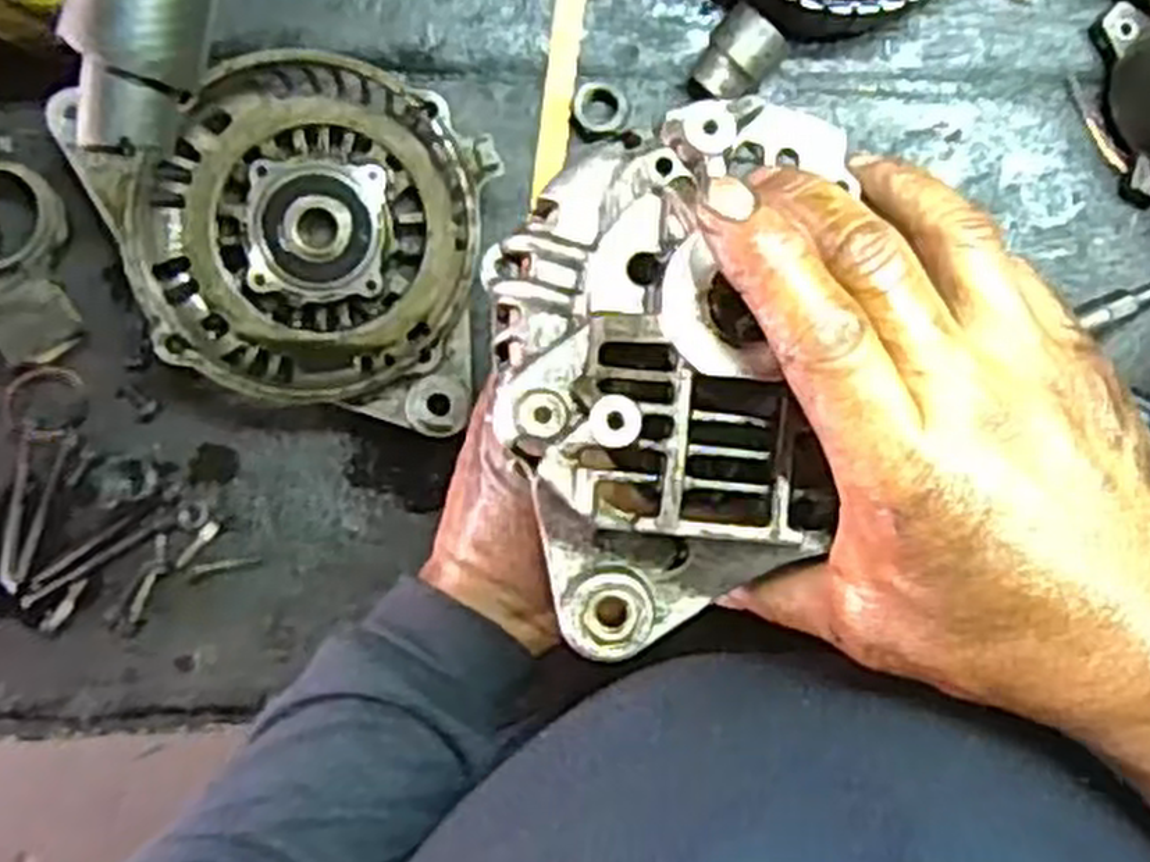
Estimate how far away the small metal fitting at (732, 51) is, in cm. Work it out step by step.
Opposite edges: (763, 16), (699, 96)
Real span ≈ 4.5 cm
Span in pixels = √((763 − 699)² + (96 − 16)²) = 102 px
Focal length ≈ 1110 px
Depth = focal length × real span ÷ span in pixels = 1110 × 4.5 ÷ 102 = 49.0 cm
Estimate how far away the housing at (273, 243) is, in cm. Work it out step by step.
Opposite edges: (67, 163), (500, 163)
Real span ≈ 18.1 cm
Span in pixels = 500 − 67 = 433 px
Depth = focal length × real span ÷ span in pixels = 1110 × 18.1 ÷ 433 = 46.4 cm
